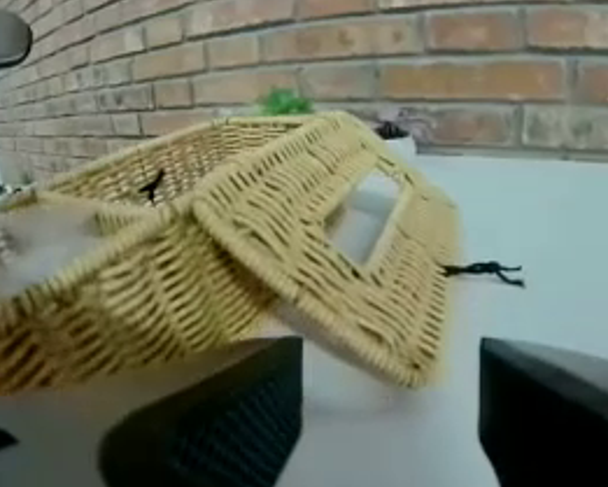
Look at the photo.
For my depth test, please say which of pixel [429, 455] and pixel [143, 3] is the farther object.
Pixel [143, 3].
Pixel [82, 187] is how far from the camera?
21.4 centimeters.
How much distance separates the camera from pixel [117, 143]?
77.9 centimeters.
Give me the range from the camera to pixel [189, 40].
53.1 centimeters.
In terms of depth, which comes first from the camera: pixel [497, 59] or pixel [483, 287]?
Pixel [483, 287].
